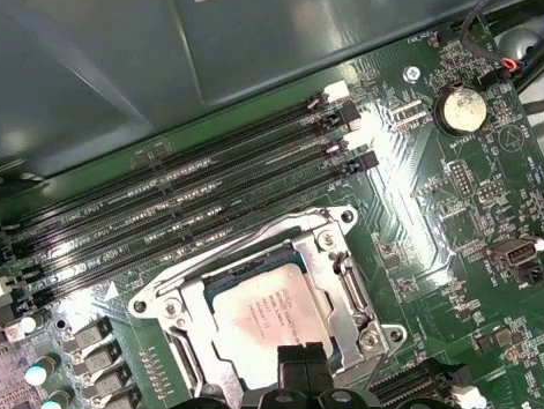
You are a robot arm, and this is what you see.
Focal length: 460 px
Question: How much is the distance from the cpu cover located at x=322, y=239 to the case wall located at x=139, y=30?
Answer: Approximately 120 millimeters

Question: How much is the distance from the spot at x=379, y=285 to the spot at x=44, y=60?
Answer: Approximately 157 millimeters

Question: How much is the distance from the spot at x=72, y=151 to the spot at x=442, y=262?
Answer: Approximately 162 millimeters

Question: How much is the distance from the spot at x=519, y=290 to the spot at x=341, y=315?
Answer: Approximately 85 millimeters

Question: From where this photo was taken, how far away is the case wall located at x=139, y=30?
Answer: Approximately 93 millimeters

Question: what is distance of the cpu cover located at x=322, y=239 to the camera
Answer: Approximately 191 millimeters

